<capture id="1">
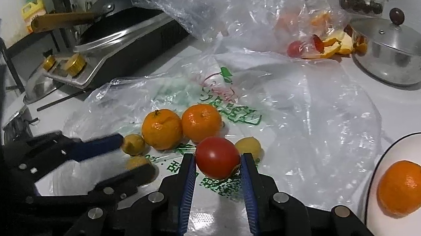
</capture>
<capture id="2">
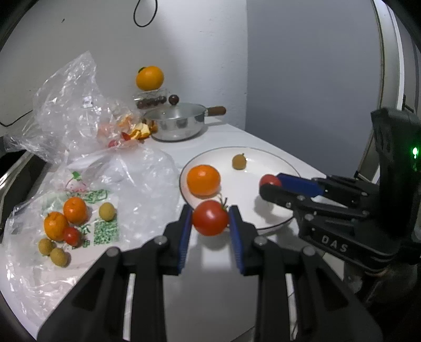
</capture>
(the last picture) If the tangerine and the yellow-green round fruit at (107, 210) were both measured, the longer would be the tangerine.
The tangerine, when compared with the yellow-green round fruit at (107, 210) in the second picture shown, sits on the right.
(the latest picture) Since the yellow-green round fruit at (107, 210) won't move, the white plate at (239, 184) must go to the left in the image to meet it.
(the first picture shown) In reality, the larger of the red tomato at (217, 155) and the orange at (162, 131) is the orange.
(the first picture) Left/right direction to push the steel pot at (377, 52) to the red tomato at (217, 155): left.
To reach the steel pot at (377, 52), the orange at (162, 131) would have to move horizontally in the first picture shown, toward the right.
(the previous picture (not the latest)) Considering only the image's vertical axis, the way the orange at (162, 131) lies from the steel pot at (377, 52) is down.
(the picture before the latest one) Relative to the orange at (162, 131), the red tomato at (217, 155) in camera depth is closer.
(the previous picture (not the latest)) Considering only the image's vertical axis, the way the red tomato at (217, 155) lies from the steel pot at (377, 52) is down.
